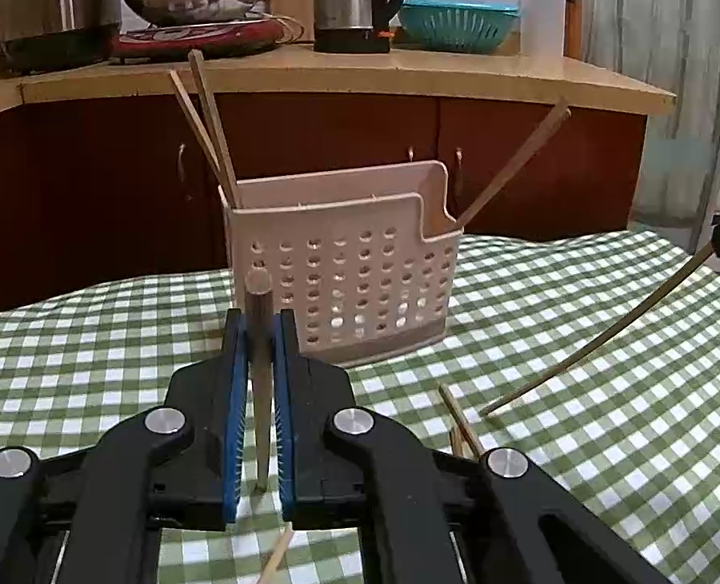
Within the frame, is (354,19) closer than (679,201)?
Yes

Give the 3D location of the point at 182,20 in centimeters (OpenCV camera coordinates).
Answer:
(-32.0, -50.6, 77.8)

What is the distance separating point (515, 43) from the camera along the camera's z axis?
102.5cm

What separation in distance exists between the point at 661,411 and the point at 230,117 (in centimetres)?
67.5

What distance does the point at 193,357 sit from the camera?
1.303 feet

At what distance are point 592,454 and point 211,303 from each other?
0.366 meters

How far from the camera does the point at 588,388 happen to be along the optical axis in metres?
0.381

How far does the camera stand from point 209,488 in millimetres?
66

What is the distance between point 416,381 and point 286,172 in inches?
18.11

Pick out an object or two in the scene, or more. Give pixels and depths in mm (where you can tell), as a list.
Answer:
- pale perforated utensil basket (342, 280): 355 mm
- chopstick (259, 376)

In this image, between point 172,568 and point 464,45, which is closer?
point 172,568

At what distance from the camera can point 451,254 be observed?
39.1 cm

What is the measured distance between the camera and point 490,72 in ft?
2.171

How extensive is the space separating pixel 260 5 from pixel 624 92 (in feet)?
2.860

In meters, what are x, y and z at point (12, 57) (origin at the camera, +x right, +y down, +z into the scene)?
(-0.682, -0.451, 0.718)

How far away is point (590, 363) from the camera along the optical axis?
1.333 ft

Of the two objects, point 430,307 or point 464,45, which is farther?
point 464,45

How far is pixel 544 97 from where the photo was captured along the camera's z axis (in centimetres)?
64.8
